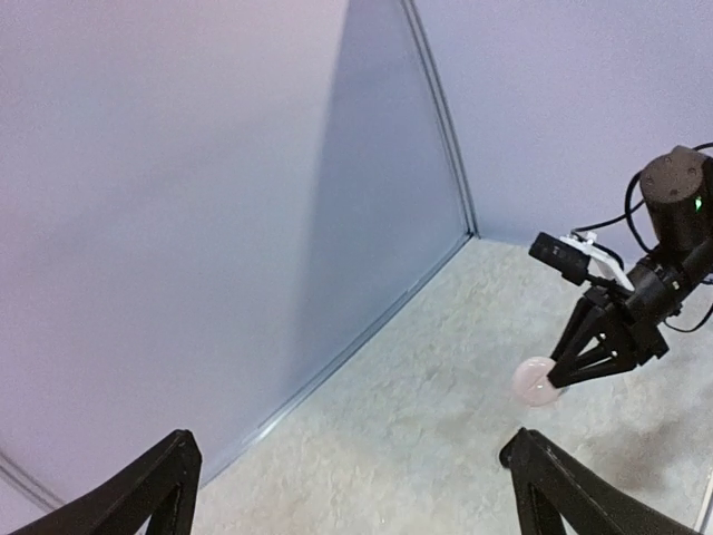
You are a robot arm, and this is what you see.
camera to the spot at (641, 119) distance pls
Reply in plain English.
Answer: Its depth is about 22 inches.
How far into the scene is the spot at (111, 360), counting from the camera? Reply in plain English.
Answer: Roughly 20 inches.
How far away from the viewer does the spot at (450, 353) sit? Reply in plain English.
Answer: Looks like 28 inches.
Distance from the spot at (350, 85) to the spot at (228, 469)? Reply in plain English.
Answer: About 32 inches.
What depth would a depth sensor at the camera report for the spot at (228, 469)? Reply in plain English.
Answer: The spot at (228, 469) sits about 25 inches away.
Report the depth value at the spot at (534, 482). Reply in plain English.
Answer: It's about 3 inches away.
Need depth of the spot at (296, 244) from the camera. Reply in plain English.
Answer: Close to 28 inches.
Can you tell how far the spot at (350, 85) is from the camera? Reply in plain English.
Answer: The camera is 29 inches from the spot at (350, 85).
